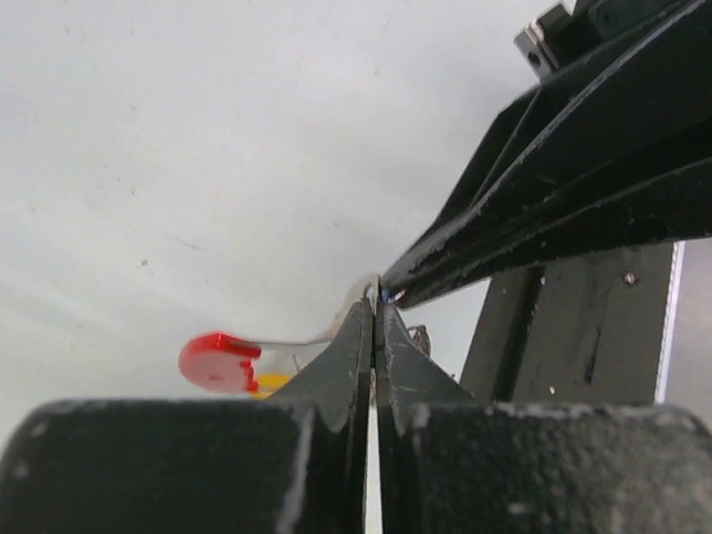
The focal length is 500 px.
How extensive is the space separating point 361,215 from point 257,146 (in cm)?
10.3

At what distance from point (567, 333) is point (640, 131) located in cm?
33.6

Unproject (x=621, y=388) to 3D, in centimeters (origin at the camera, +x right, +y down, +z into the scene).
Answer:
(21.7, 9.9, 40.0)

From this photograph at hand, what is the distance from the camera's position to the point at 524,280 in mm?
429

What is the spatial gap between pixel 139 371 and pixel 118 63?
25.5cm

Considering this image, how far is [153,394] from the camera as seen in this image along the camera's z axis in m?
0.340

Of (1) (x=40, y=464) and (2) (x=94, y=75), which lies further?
(2) (x=94, y=75)

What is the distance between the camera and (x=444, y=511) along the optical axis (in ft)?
0.100

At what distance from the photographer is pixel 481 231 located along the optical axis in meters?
0.139

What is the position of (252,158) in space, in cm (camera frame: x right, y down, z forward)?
(-8.5, -8.9, 41.2)

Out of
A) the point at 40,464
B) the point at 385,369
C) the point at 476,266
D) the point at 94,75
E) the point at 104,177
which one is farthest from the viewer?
the point at 94,75

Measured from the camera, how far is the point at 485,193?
0.150m

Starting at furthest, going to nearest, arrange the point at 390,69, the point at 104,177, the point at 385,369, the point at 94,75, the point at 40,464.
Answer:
the point at 390,69, the point at 94,75, the point at 104,177, the point at 385,369, the point at 40,464

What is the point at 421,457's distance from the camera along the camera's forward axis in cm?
3.3

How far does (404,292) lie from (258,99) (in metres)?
0.327

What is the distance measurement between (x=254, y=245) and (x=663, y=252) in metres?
0.371

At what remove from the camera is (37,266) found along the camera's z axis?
35.4 cm

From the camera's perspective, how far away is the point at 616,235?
0.122 metres

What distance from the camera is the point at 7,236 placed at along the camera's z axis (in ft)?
1.169

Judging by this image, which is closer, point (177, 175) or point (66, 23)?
point (177, 175)

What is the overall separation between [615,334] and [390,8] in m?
0.377

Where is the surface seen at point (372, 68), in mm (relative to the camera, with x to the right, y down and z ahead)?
(16, -187, 466)
